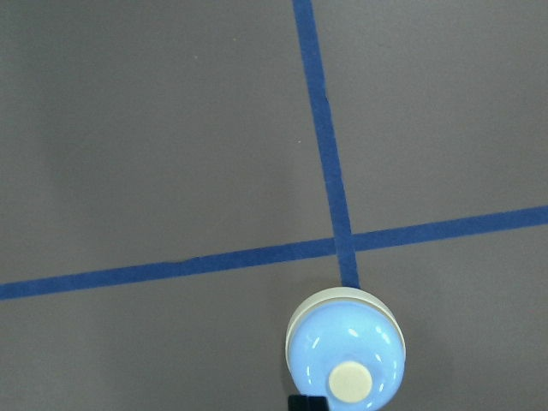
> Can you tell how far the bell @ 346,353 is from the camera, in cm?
about 19.0cm
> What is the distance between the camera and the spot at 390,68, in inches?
about 8.3in
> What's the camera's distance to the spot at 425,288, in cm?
about 22.0cm
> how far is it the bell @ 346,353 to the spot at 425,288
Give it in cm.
about 6.3cm
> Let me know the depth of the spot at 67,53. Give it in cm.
about 22.3cm
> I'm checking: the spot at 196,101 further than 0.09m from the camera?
yep
